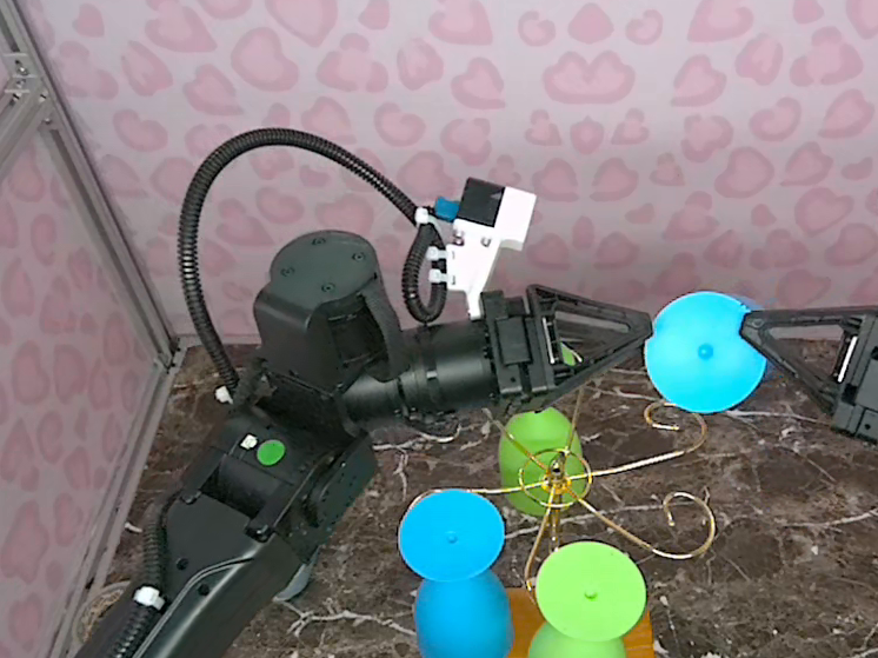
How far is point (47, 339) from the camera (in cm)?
100.4
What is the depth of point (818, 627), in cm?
95.1
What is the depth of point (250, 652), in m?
0.940
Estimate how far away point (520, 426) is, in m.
0.780
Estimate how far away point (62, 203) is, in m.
1.036
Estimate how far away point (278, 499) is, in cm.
46.3
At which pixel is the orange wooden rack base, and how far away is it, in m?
(640, 655), 0.918 m
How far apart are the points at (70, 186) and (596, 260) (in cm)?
64.0
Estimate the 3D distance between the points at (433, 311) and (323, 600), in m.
0.544
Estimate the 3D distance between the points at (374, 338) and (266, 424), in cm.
7.9
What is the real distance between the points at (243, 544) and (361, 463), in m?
0.079
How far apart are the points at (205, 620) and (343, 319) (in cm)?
16.7
